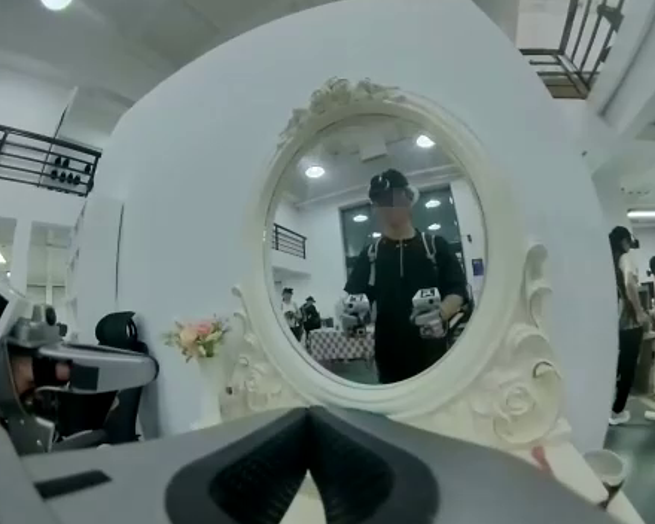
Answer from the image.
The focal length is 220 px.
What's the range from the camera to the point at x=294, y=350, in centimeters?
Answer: It's 44.9 centimeters away.
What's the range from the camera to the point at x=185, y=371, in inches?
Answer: Looks like 24.6 inches.
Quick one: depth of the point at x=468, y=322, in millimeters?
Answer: The point at x=468, y=322 sits about 347 millimeters away.
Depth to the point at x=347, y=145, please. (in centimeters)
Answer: Maybe 50.7 centimeters.
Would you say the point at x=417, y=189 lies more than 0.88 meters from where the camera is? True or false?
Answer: false
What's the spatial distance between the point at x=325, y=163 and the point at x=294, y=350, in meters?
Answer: They're about 0.436 meters apart.
